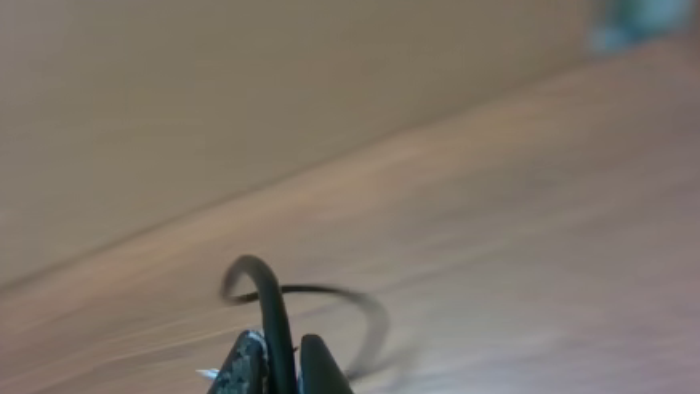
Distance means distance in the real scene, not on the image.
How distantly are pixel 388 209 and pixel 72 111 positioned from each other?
325 mm

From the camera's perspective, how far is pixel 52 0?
15.14 inches

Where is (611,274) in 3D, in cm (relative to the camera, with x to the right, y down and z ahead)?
(20.4, 6.1, 43.7)

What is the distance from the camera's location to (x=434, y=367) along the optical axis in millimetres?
436

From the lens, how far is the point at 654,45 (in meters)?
0.552

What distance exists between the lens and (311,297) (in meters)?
0.508

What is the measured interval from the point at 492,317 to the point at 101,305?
0.428 m

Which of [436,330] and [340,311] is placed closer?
[436,330]

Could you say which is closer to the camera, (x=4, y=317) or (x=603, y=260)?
(x=603, y=260)

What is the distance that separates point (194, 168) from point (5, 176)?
0.199m

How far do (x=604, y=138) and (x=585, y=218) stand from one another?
91 mm

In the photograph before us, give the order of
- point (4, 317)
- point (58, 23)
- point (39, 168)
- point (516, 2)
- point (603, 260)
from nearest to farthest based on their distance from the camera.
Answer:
point (58, 23)
point (603, 260)
point (516, 2)
point (39, 168)
point (4, 317)

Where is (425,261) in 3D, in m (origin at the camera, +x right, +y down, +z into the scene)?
(0.067, 0.059, 0.492)

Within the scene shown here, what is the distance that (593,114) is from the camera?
529 mm

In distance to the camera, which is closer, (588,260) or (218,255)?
(588,260)

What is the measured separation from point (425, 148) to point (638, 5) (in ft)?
0.782

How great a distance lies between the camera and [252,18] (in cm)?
43.5

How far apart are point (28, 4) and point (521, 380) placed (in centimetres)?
48.4

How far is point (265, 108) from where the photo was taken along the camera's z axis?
0.513m

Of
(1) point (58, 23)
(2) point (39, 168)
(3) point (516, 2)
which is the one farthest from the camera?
(2) point (39, 168)

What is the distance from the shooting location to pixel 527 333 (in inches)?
16.93

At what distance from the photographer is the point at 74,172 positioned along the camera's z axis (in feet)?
1.725

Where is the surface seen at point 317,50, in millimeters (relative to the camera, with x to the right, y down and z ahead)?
(-30, -136, 474)
